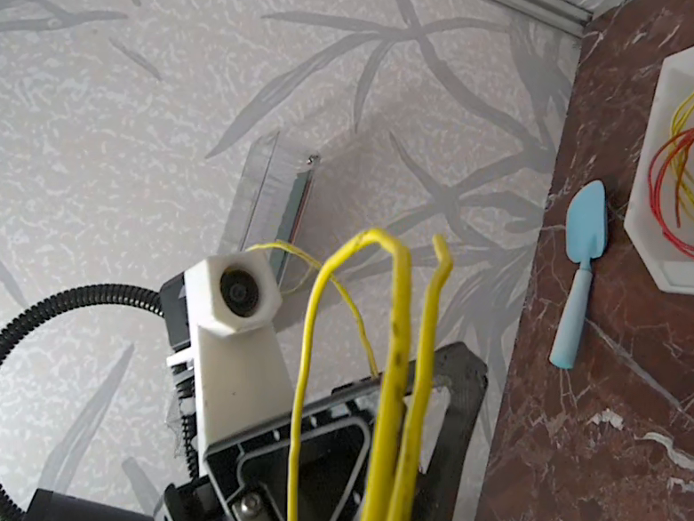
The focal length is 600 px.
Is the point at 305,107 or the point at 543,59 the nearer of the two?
the point at 305,107

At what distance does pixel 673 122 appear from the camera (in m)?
0.479

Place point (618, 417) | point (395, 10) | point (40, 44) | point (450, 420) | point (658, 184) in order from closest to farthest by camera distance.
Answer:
1. point (450, 420)
2. point (658, 184)
3. point (618, 417)
4. point (40, 44)
5. point (395, 10)

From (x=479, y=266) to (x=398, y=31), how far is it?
0.330 meters

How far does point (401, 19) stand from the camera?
32.58 inches

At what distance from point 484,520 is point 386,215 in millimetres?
389

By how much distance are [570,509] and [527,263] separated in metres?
0.355

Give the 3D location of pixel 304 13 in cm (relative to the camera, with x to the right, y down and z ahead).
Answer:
(-5.5, -31.1, 80.2)

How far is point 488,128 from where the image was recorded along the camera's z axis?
33.62 inches

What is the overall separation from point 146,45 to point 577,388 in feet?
2.103

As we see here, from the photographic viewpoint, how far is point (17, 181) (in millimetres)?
738

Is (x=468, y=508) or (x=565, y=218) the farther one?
(x=468, y=508)

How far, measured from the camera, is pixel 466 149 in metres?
0.849

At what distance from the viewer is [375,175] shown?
2.702ft

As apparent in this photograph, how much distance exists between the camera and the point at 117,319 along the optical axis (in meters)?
0.762

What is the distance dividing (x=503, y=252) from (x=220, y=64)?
0.458 metres

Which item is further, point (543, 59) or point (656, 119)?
point (543, 59)

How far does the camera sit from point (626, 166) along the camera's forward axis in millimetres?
646

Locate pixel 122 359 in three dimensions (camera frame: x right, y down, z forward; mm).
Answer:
(-275, 113, 763)

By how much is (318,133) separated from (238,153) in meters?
0.108

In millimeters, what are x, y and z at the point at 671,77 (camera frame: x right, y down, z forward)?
(277, -146, 491)

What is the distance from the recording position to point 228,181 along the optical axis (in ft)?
2.577

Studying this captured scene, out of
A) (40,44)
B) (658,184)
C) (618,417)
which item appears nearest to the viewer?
(658,184)
